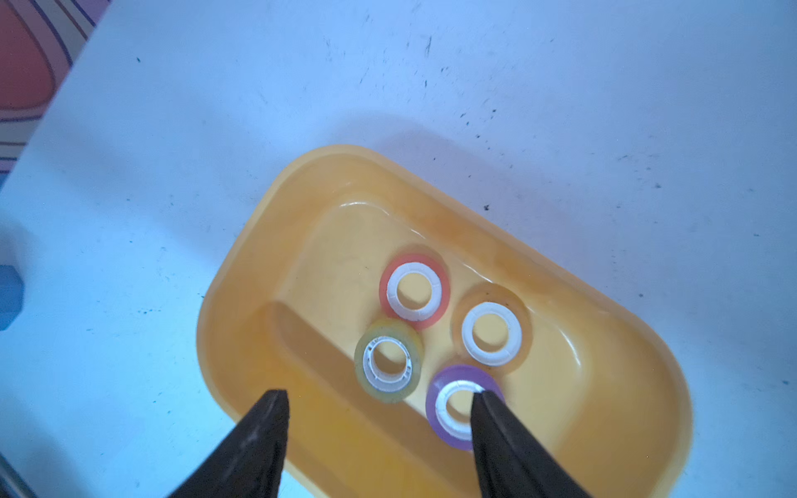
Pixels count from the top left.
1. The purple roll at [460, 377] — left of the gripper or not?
No
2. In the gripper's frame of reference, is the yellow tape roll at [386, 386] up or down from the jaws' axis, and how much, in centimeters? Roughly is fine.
7 cm down
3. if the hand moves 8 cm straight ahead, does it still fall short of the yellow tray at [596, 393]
No
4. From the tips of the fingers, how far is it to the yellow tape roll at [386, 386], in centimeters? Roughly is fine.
10 cm
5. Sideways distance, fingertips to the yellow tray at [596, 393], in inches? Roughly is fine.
5 in to the right
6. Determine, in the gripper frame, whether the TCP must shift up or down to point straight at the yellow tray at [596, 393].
Down
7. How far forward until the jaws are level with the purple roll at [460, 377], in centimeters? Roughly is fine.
7 cm
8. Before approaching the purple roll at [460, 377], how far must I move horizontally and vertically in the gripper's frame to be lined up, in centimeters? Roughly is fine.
5 cm to the right / 7 cm down
